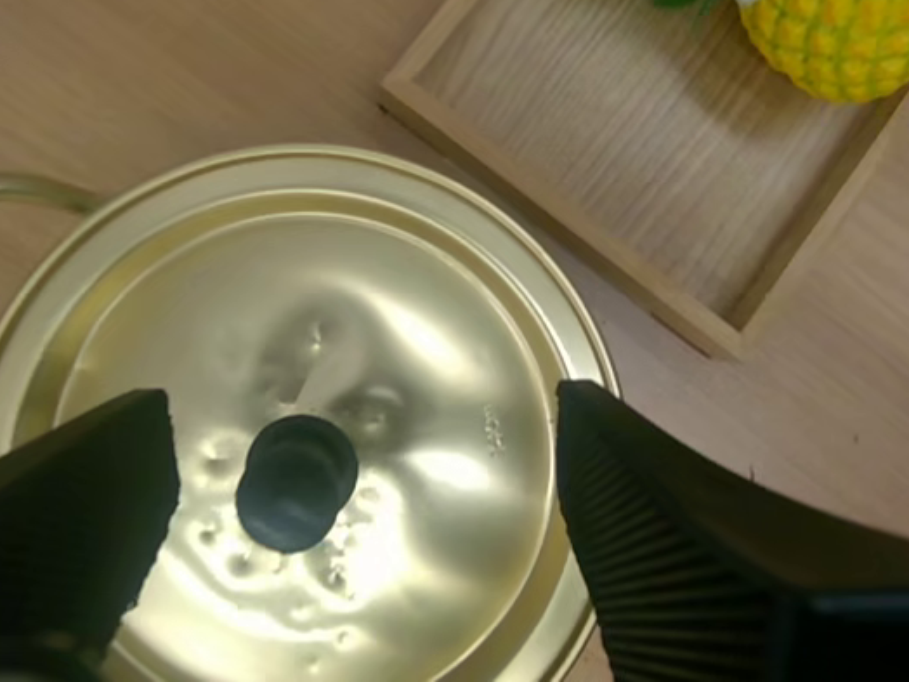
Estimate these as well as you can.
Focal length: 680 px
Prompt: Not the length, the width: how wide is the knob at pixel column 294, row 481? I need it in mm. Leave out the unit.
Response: 24

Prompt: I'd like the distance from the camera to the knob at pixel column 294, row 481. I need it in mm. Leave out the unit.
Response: 145

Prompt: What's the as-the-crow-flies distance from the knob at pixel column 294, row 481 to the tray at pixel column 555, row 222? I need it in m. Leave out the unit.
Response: 0.131

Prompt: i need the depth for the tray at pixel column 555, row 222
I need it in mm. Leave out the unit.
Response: 237

